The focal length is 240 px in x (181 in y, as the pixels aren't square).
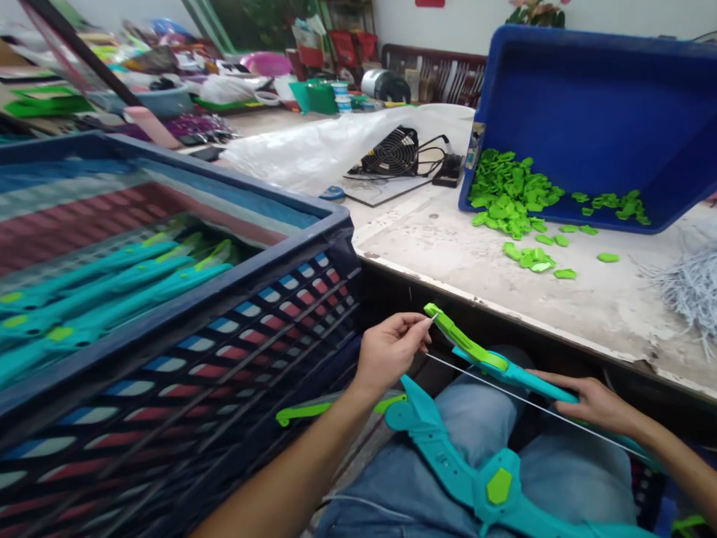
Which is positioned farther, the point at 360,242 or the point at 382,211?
the point at 382,211

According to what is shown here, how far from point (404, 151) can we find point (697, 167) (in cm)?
63.3

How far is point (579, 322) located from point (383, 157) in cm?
65.7

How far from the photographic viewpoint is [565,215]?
43.3 cm

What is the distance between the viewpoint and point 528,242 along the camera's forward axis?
0.409m

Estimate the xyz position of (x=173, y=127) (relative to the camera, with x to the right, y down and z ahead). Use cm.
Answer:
(-53.5, -58.1, 98.2)

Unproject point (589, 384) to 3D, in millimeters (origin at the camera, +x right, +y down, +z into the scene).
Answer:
(296, 206, 233)

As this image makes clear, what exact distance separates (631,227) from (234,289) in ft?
2.435

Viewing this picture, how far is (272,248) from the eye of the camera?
1.020ft

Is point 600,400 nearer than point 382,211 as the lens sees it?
Yes

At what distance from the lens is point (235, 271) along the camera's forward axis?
0.297 metres

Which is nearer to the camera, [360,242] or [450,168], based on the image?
[360,242]

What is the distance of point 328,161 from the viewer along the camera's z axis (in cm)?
55.8

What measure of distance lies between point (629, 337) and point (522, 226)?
32.2 centimetres

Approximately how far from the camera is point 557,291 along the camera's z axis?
322 millimetres

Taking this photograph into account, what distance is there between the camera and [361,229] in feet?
1.724

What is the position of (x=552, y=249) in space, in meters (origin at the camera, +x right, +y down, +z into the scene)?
(0.383, -0.053, 0.384)

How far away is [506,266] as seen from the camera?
1.245 ft

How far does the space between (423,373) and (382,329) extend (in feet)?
2.616

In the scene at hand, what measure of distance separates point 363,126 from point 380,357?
593 millimetres

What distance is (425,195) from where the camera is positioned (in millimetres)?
585
